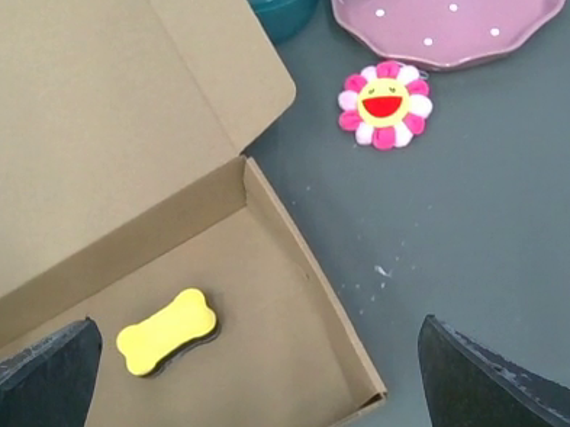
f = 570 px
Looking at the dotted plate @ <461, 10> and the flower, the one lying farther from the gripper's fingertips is the dotted plate.
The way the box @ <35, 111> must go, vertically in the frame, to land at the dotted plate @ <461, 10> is up.
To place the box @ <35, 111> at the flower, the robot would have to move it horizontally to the right in the image.
